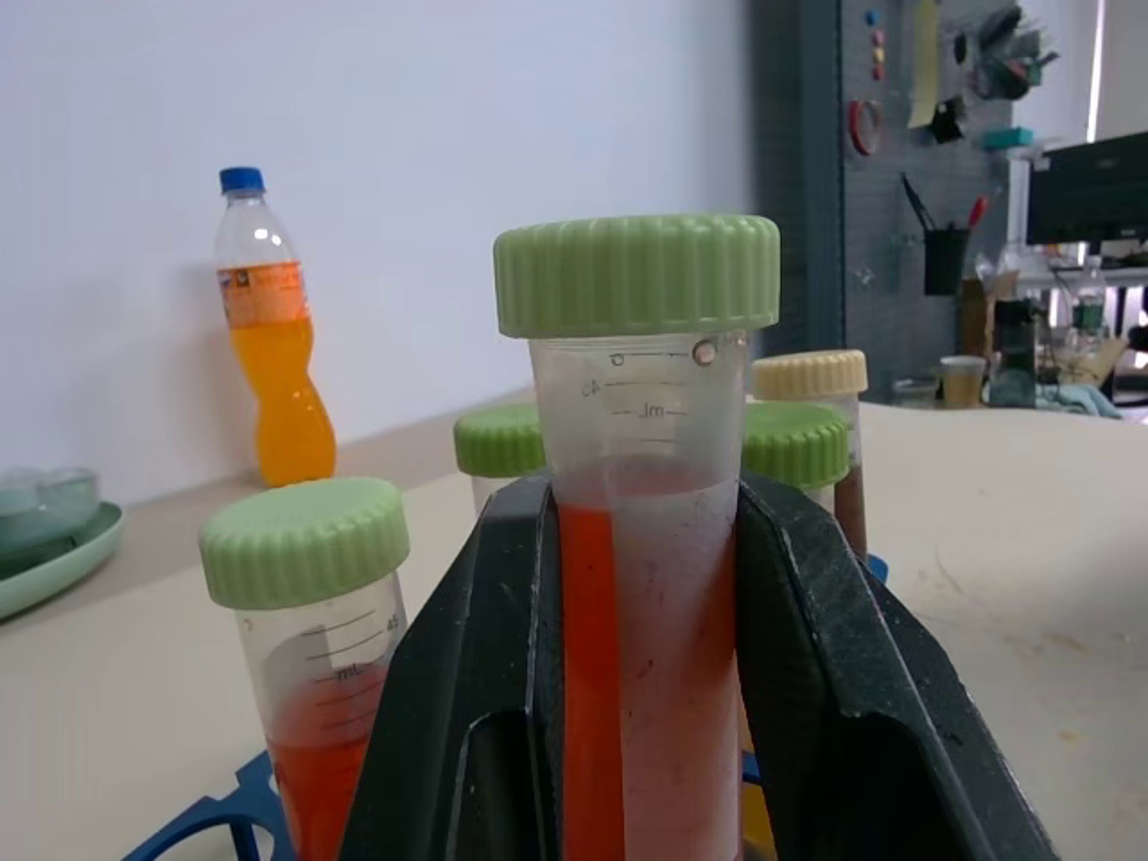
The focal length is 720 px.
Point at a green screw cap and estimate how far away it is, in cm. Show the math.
Pixel: (309, 542)
Opposite edges: (203, 566), (404, 521)
Size in the image = sqrt((404 - 203)**2 + (566 - 521)**2) = 206 px
Actual size ~ 3.4 cm
Depth = focal length * actual size / size in the image = 720 * 3.4 / 206 = 11.9 cm
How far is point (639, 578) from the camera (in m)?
0.083
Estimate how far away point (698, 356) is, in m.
0.079
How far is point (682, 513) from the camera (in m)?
0.081
